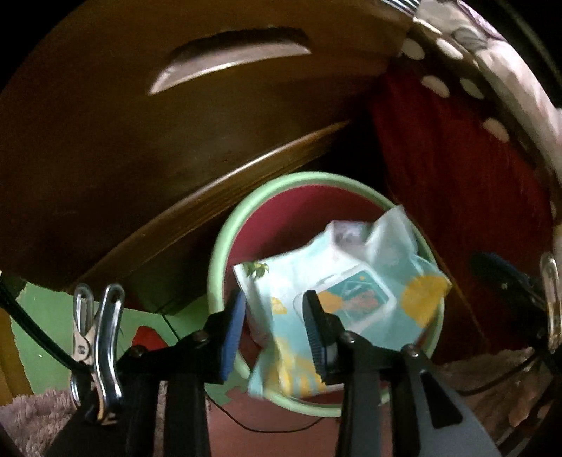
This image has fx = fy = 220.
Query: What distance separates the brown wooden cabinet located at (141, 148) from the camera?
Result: 8.9cm
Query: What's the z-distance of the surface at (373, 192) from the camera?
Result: 22.7cm
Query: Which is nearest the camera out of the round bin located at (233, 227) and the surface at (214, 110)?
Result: the surface at (214, 110)
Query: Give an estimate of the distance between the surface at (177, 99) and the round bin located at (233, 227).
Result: 11.5cm
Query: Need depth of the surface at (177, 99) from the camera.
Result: 8.0cm
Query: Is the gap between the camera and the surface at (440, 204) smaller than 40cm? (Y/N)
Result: Y
